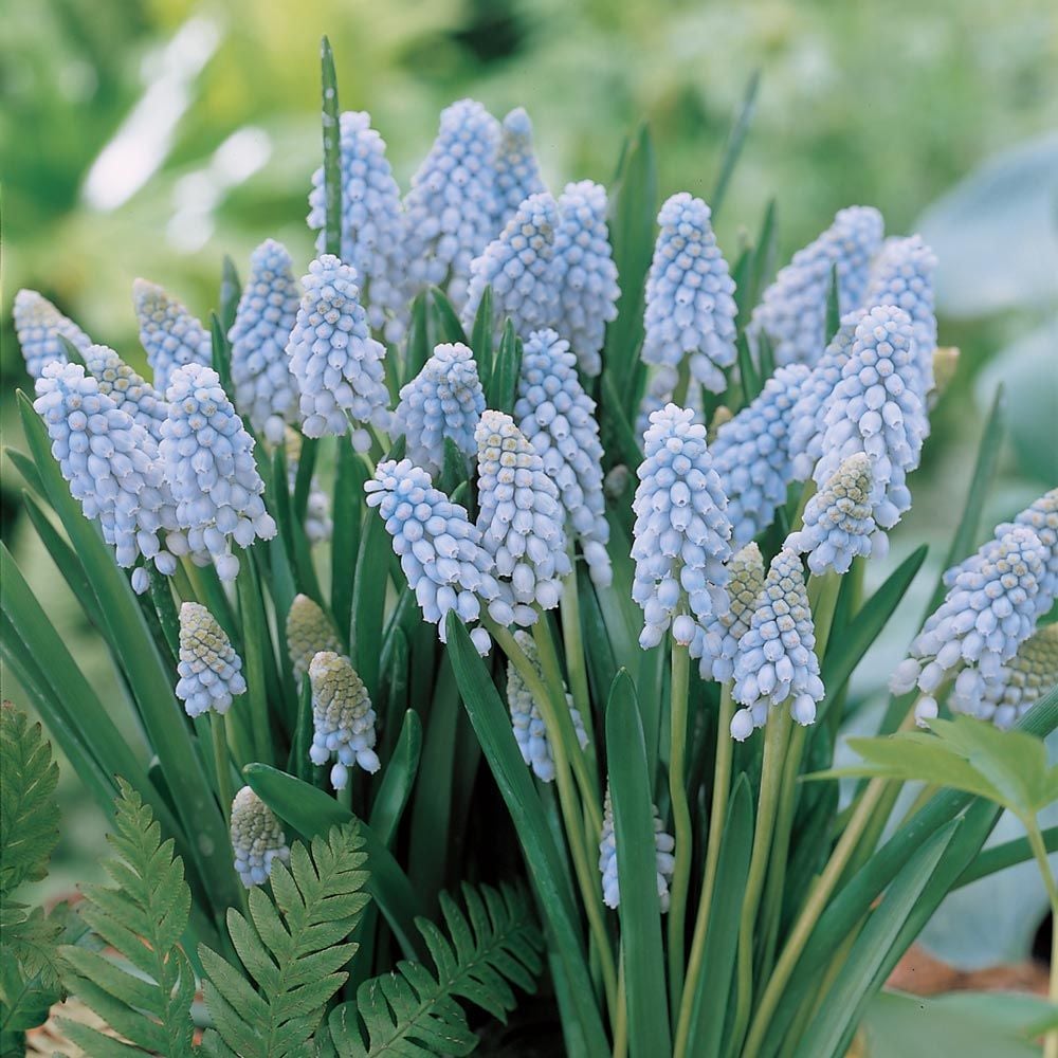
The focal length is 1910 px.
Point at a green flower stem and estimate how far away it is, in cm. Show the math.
Pixel: (678, 826)
Edge pixels: (675, 1017), (678, 645)
Span in the image = √((678 - 675)² + (1017 - 645)²) = 372 px
True span ≈ 7.2 cm
Depth = focal length × true span / span in the image = 1910 × 7.2 / 372 = 37.0 cm
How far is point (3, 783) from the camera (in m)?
0.38
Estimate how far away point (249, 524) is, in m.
0.36
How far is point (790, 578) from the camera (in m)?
0.34
